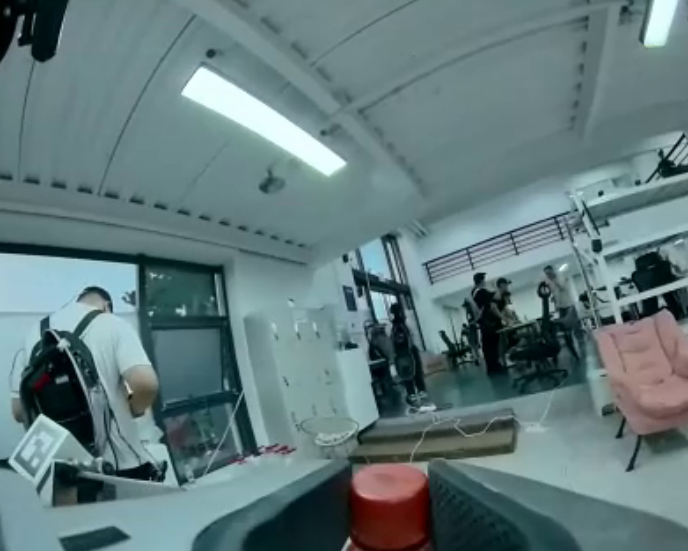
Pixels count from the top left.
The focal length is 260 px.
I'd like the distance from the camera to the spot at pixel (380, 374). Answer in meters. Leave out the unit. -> 4.46
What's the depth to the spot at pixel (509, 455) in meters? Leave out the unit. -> 1.63
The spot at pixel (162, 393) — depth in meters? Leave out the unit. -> 2.29
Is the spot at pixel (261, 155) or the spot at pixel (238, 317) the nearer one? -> spot at pixel (261, 155)
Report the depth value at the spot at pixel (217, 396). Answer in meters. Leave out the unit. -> 2.68
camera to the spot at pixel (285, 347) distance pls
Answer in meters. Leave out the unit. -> 2.74
